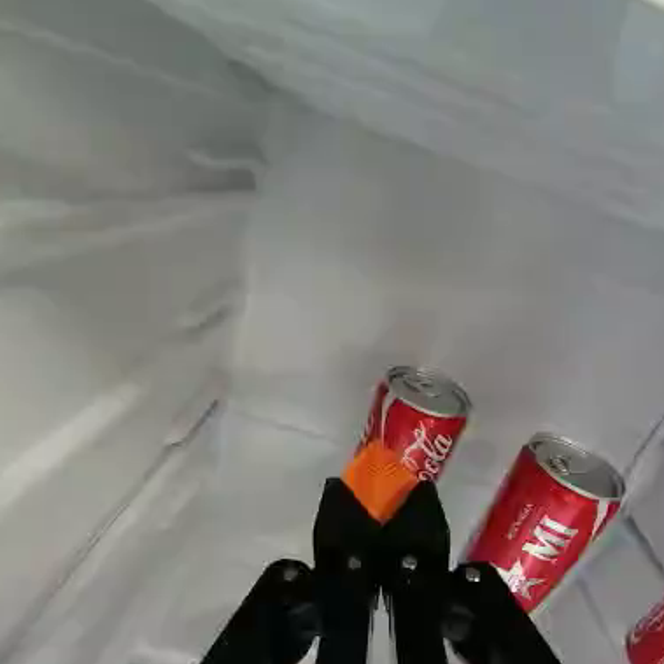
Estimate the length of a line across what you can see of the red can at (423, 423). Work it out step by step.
True span ≈ 5.2 cm
Endpoints: (375, 398), (456, 440)
Span in the image = sqrt((456 - 375)^2 + (440 - 398)^2) = 91 px
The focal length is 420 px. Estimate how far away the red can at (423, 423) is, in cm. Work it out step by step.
Depth = focal length * true span / span in the image = 420 * 5.2 / 91 = 24.0 cm
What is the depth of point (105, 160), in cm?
13.9
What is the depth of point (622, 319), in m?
0.316
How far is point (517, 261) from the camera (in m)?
0.300
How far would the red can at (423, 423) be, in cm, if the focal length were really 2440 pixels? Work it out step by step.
Depth = focal length * true span / span in the image = 2440 * 5.2 / 91 = 139.4 cm
